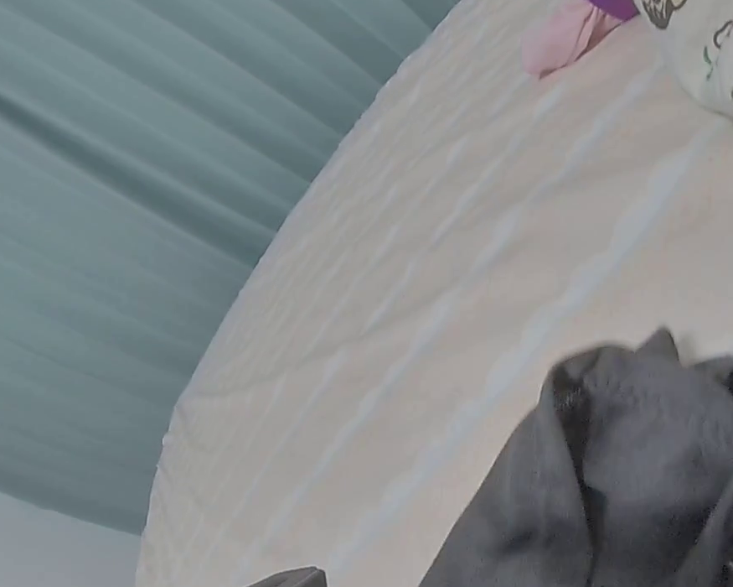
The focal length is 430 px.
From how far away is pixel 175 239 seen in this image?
143.2cm

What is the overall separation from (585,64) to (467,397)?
245 millimetres

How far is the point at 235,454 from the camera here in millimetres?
499

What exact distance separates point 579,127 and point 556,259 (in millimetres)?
100

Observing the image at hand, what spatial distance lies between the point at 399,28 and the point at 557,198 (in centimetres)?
124.6

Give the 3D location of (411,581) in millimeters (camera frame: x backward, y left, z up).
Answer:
(-168, -13, -126)

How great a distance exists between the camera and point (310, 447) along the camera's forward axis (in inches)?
12.74

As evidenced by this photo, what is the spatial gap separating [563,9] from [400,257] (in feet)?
0.73

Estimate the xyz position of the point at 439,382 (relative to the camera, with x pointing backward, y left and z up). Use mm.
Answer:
(-223, -37, -46)

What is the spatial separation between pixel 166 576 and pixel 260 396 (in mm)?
396

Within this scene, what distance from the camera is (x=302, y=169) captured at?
1.39 metres

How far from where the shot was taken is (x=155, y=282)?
148.7 cm

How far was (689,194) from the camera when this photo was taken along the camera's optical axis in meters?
0.14

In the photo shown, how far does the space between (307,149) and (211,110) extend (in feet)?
1.00

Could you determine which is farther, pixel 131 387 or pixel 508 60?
pixel 131 387

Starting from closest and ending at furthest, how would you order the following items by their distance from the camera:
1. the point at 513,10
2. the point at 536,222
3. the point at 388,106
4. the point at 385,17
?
the point at 536,222 → the point at 513,10 → the point at 388,106 → the point at 385,17

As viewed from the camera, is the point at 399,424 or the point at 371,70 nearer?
the point at 399,424

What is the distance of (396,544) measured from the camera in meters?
0.19

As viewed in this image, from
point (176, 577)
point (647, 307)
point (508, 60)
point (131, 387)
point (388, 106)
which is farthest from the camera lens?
point (131, 387)

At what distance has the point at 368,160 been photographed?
2.117ft

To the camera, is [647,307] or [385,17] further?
[385,17]

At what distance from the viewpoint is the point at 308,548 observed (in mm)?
258

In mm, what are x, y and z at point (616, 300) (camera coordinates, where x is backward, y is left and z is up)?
(-148, -94, -1)
